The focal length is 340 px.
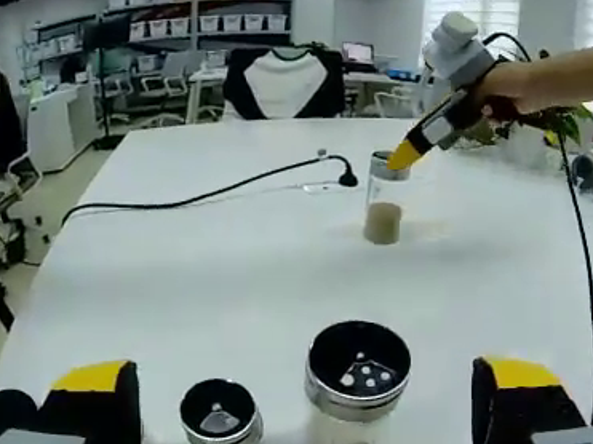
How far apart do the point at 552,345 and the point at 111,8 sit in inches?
217.50

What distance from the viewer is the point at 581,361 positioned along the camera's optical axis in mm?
256

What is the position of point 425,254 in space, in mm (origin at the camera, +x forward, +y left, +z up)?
(450, -183, -47)

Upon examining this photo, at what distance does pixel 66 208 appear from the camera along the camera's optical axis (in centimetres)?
209.6

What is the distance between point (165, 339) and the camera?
30.9 cm

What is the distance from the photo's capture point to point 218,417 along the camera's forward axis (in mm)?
157

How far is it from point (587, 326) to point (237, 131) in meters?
0.989

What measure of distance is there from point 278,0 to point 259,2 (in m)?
0.287

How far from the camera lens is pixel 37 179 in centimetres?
162.7

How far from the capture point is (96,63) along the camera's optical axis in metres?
2.822

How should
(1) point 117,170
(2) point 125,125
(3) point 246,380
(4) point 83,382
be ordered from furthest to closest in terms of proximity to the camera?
(2) point 125,125 > (1) point 117,170 > (3) point 246,380 > (4) point 83,382

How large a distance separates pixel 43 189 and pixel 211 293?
2991mm

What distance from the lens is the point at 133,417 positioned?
3.25 inches

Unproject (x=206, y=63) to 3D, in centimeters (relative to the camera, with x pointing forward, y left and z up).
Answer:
(328.4, 98.5, 172.0)

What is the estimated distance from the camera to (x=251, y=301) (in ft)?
1.207

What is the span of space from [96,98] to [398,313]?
445.9 centimetres

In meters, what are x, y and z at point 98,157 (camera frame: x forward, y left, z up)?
(3.079, 2.104, 0.675)

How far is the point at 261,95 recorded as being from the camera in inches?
48.37

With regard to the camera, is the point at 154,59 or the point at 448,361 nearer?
the point at 448,361

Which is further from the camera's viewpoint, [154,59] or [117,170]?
[154,59]

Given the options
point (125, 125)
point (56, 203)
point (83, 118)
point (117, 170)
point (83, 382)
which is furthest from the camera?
point (125, 125)

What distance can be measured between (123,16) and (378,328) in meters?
3.873

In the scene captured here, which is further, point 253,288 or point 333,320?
point 253,288
